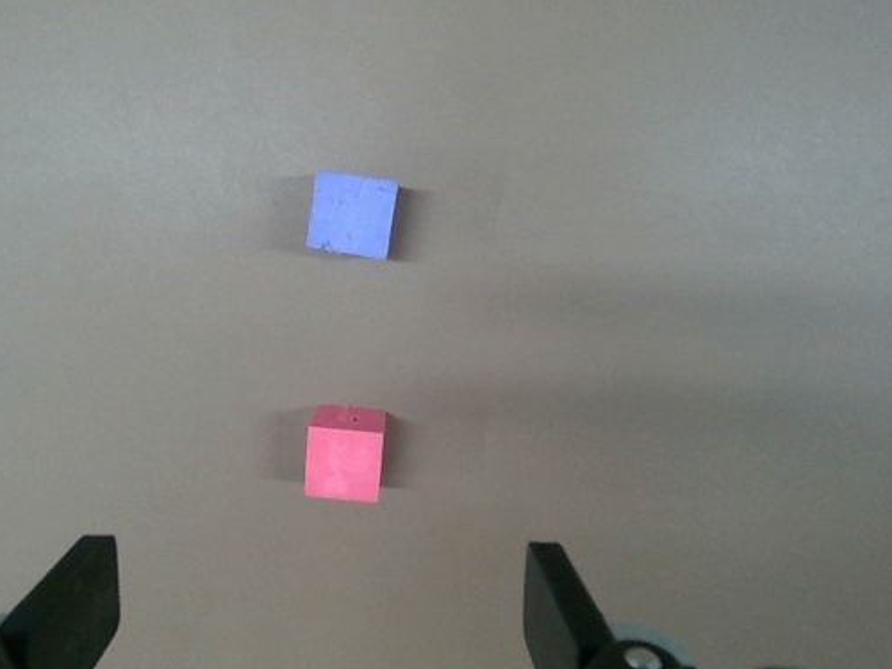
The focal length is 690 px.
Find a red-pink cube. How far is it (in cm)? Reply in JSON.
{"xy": [343, 457], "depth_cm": 55.0}
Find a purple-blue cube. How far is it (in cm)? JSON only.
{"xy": [354, 216], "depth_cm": 51.9}
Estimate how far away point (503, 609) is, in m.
0.625
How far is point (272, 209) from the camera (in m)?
0.579
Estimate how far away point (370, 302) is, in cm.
58.7
